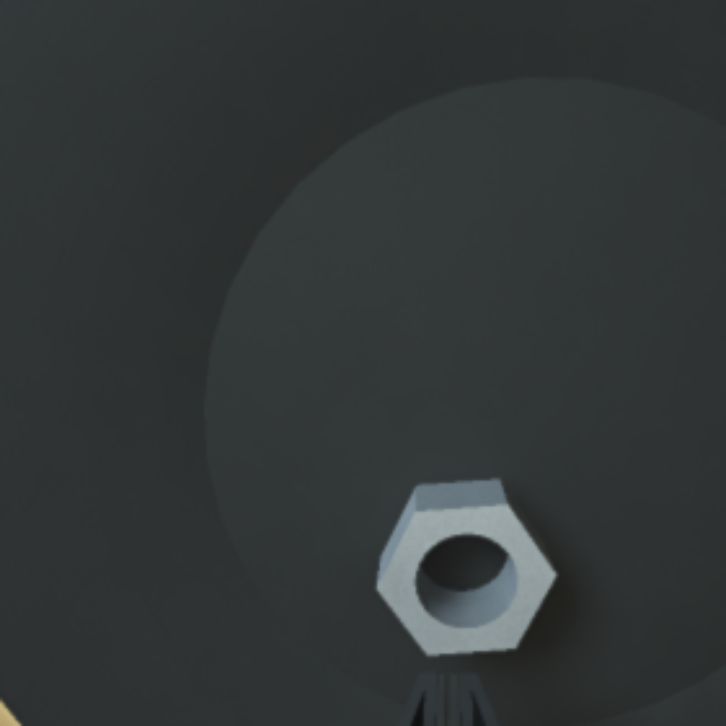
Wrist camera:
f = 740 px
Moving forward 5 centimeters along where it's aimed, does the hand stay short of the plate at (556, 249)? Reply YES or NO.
NO
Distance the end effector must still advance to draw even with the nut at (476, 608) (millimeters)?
Looks like 18 millimeters.
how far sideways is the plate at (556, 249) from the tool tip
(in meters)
Looks like 0.018 meters right.
